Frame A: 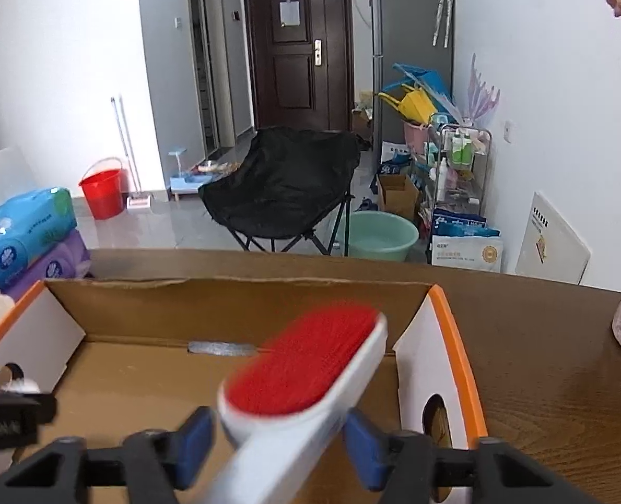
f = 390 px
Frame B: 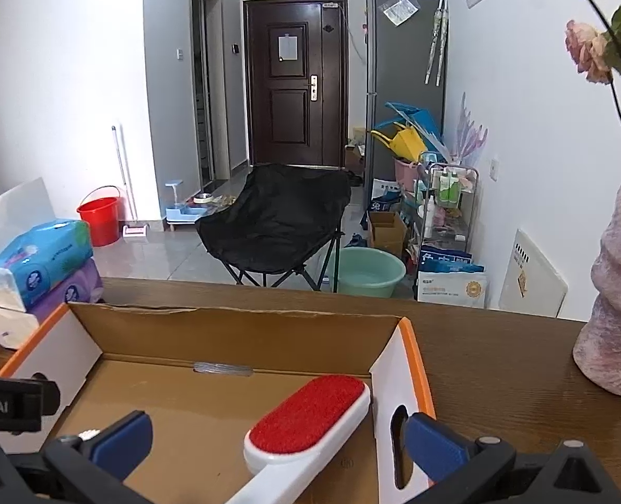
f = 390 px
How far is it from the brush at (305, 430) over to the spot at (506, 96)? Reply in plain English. About 164 centimetres apart.
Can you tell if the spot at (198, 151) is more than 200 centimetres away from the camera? Yes
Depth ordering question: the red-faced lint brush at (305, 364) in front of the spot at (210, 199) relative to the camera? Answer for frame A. Yes
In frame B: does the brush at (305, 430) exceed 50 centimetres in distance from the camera No
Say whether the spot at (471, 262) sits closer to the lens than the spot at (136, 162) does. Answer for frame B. Yes
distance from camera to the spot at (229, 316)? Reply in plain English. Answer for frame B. I'd say 33 centimetres.
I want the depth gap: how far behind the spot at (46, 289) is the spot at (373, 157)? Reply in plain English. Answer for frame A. by 263 centimetres
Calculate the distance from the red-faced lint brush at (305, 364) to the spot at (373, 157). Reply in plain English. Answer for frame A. 292 centimetres or so.
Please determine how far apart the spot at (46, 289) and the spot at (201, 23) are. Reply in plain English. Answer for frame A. That's roughly 362 centimetres.
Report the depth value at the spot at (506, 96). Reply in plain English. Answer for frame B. Roughly 140 centimetres from the viewpoint.
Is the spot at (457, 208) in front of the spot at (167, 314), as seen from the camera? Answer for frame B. No
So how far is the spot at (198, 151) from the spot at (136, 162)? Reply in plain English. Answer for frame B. Estimated: 86 centimetres.
